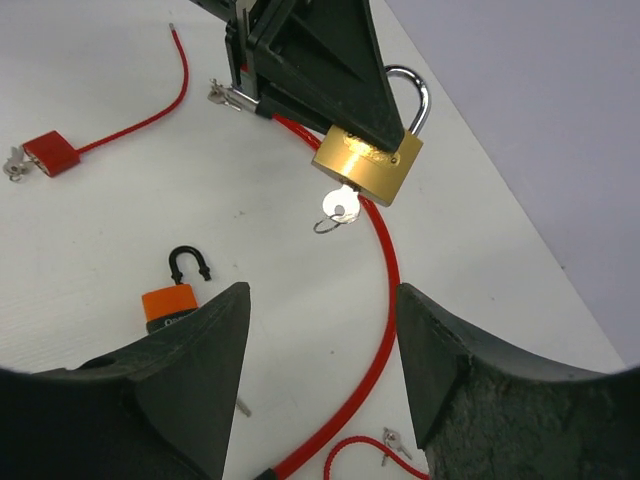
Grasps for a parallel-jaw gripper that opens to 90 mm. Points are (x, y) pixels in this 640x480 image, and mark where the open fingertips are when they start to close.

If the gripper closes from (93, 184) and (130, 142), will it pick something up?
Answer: No

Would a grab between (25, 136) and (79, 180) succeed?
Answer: Yes

